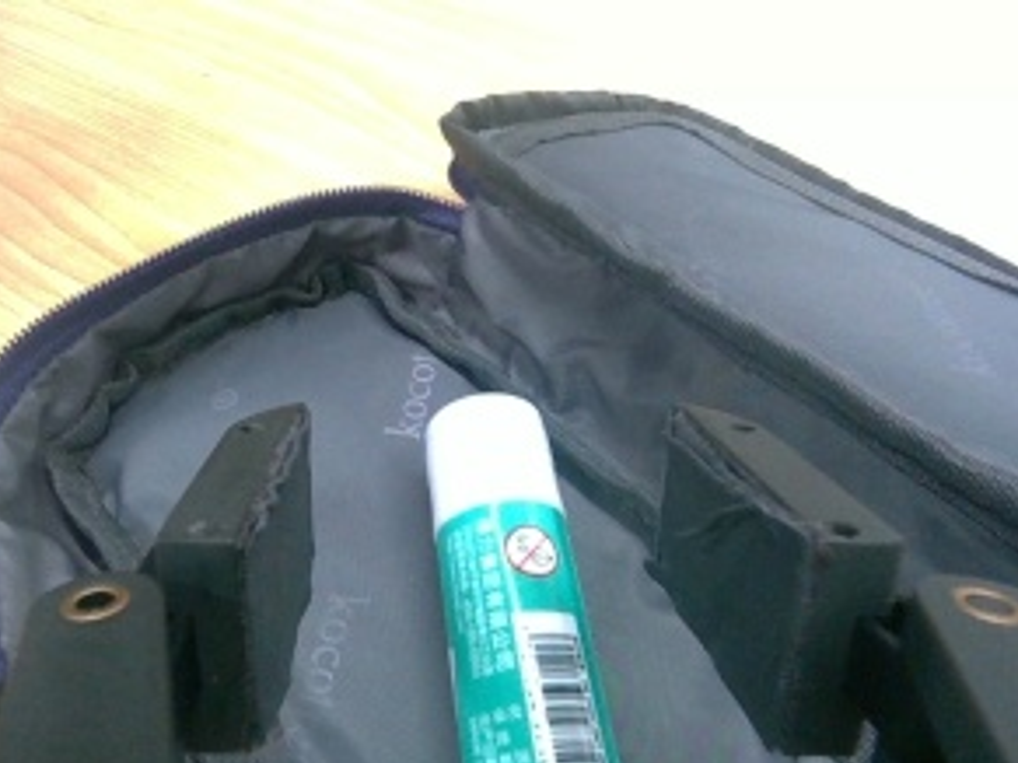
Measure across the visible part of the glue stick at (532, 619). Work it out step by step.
True size ≈ 2.2 cm
Edges: (450, 636), (581, 610)
Size in the image = √((581 − 450)² + (636 − 610)²) = 134 px
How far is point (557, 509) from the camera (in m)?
0.141
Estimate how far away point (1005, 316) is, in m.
0.160
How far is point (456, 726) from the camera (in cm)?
13.7
